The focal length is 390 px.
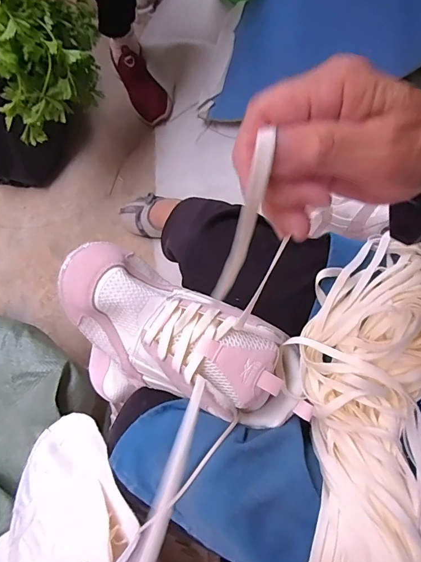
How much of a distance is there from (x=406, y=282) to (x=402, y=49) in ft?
3.890

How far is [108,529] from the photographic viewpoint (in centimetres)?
42.3

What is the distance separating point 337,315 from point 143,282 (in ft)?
0.584

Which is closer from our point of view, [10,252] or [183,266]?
[183,266]

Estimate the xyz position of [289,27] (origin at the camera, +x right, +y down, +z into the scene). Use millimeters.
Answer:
(221, -700, 1120)

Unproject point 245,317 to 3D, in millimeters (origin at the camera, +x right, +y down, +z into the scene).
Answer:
(31, 32, 332)

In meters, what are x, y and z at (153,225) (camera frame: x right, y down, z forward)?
(-0.113, -0.108, 0.789)

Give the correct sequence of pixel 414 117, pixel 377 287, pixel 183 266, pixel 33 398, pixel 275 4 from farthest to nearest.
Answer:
pixel 275 4 > pixel 33 398 > pixel 183 266 > pixel 377 287 > pixel 414 117

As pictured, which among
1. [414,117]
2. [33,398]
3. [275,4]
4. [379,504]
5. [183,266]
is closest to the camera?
[414,117]

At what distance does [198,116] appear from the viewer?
910mm

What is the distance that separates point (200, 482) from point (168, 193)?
67.4 cm

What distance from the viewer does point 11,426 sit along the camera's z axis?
57.0cm

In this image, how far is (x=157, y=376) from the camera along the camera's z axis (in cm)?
35.3

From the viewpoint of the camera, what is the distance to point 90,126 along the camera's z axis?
95.6 centimetres

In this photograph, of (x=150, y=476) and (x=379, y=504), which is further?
(x=150, y=476)

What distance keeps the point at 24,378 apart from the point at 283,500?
1.408 feet

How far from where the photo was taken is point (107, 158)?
0.928m

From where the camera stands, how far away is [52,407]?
55.5 centimetres

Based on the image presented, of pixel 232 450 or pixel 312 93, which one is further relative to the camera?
pixel 232 450

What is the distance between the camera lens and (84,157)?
0.940 metres

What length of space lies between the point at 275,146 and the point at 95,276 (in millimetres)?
205

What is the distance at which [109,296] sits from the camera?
327mm

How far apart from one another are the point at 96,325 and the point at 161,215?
463 millimetres
